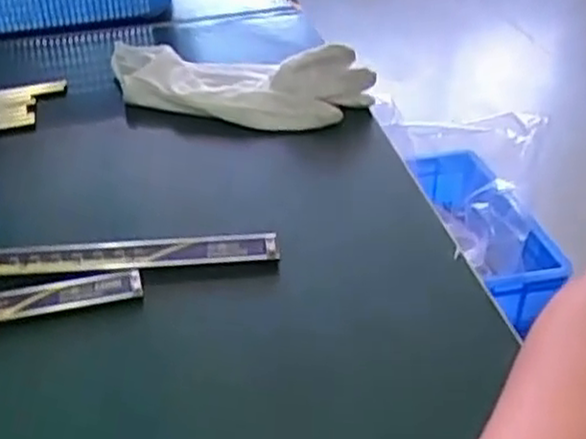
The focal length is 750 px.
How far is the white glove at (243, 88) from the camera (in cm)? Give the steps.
Edge pixels: (116, 79), (376, 81)
Real span ~ 17.2 cm
Span in pixels = sqrt((376 - 116)**2 + (81 - 79)**2) = 260 px
Distance = focal length * real span / span in pixels = 750 * 17.2 / 260 = 49.6 cm
